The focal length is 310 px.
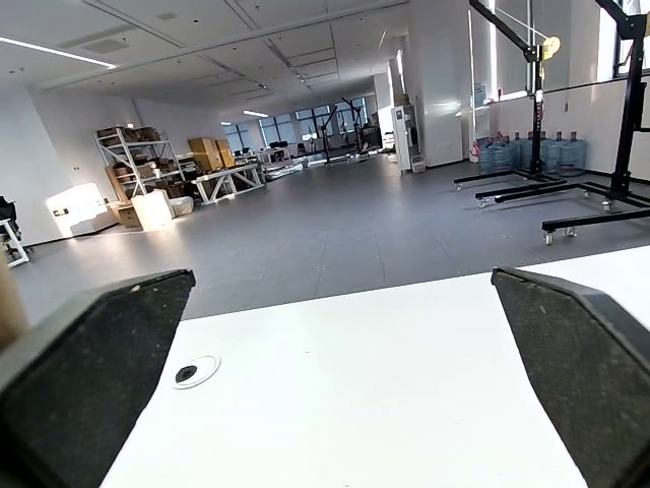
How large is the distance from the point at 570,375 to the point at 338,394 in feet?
0.90

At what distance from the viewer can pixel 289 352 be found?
15.30 inches

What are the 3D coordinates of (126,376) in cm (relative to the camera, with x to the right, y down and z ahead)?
(-4.7, 2.6, 6.8)

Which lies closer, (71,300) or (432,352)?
(71,300)

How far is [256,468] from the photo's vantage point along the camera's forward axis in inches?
10.20

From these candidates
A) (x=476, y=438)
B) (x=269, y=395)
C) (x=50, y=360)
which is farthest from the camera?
(x=269, y=395)

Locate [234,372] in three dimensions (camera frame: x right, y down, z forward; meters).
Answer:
(-0.127, 0.138, 0.375)

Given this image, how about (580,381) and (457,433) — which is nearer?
(580,381)

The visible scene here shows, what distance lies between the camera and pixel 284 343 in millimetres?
409

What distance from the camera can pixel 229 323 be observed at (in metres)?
0.48

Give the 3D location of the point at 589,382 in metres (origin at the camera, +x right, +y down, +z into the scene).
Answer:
(0.050, 0.025, 0.061)

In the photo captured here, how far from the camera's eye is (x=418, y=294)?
1.492ft

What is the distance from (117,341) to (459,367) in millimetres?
316

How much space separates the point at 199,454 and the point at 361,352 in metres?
0.19

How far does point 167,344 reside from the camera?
84 mm

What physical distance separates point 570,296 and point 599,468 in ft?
0.11

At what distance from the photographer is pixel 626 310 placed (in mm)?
60

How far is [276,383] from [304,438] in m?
0.08

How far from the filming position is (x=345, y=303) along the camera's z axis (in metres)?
0.47

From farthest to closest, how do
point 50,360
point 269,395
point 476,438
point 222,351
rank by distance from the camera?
point 222,351 → point 269,395 → point 476,438 → point 50,360

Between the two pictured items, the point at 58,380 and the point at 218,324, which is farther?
the point at 218,324

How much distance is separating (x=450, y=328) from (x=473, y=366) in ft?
0.21

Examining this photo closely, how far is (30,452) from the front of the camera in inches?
1.81
